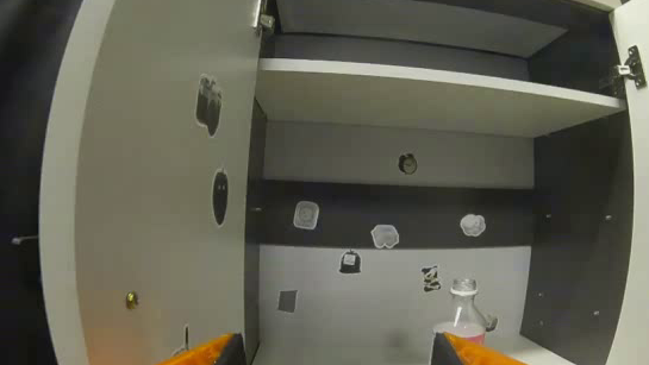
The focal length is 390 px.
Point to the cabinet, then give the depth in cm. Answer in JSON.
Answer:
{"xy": [431, 95], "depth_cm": 44.1}

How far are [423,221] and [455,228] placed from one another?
6.2cm

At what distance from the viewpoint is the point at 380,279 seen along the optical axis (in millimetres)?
646

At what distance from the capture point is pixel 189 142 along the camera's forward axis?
20.2cm

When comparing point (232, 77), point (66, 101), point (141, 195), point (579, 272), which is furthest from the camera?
point (579, 272)

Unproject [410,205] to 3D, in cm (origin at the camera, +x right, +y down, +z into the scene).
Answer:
(14.7, 4.5, 64.2)

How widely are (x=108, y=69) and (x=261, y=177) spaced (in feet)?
1.717

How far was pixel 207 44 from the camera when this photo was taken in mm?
212

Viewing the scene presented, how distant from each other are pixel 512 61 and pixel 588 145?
0.863ft

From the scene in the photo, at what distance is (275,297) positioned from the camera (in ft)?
2.143

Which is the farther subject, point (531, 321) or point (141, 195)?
point (531, 321)

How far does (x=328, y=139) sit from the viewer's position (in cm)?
64.5

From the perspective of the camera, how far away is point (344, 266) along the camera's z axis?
64.8cm

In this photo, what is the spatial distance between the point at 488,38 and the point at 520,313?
592mm

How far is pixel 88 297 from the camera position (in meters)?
0.100

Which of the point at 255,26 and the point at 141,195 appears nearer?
the point at 141,195

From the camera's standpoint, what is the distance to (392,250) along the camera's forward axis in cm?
64.5

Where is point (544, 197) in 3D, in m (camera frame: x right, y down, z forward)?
(0.391, 0.033, 0.597)
